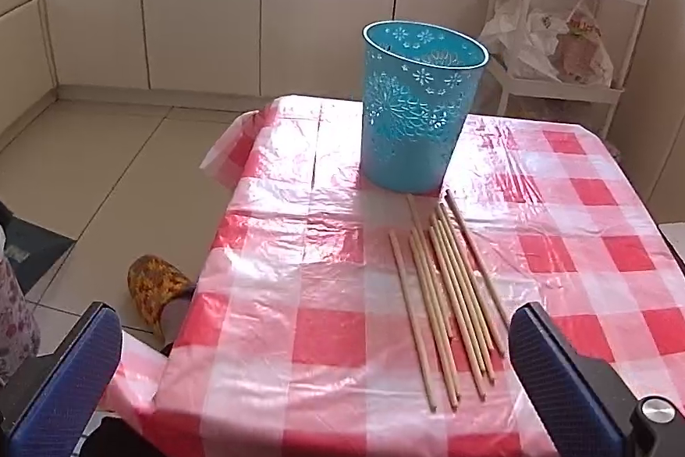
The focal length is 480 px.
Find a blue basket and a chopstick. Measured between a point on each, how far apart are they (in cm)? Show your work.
Blue basket: pixel (421, 71), depth ≈ 42.9 cm
Chopstick: pixel (425, 371), depth ≈ 32.8 cm
Difference across the image ≈ 24.0 cm
Depth difference = 42.9 − 32.8 = 10.1 cm
Straight-line distance = √(difference across the image² + depth difference²) = √(24.0² + 10.1²) = 26.0 cm
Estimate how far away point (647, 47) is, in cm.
108.1
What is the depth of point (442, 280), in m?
0.413
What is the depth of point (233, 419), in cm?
28.7
